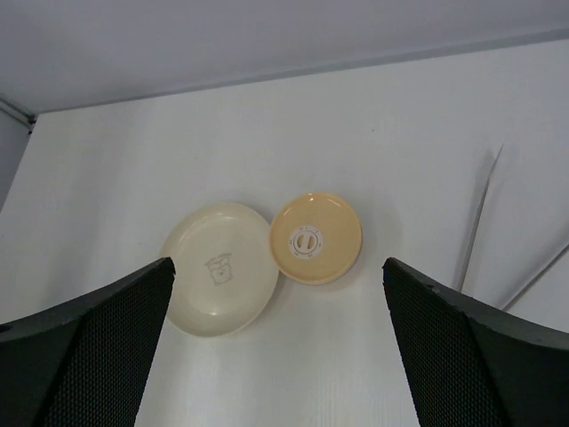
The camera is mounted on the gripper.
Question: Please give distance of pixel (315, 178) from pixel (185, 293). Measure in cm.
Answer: 26 cm

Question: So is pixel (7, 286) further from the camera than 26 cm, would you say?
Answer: yes

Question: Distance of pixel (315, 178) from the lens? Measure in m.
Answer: 0.53 m

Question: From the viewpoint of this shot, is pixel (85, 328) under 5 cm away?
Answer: no

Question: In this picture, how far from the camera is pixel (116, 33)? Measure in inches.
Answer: 23 in

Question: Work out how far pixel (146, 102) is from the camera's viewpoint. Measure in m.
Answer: 0.70 m

